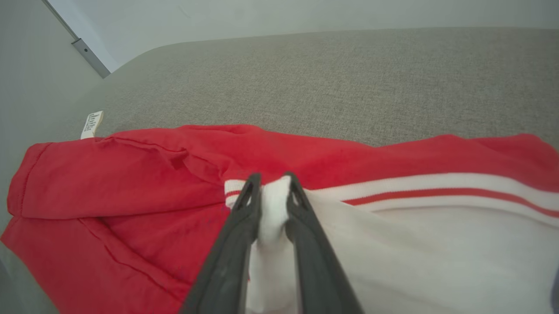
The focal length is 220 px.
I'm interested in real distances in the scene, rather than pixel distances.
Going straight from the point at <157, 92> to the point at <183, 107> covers 0.063 m.
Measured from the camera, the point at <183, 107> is 0.209 m away.
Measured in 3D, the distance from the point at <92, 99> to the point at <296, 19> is 0.412 m.
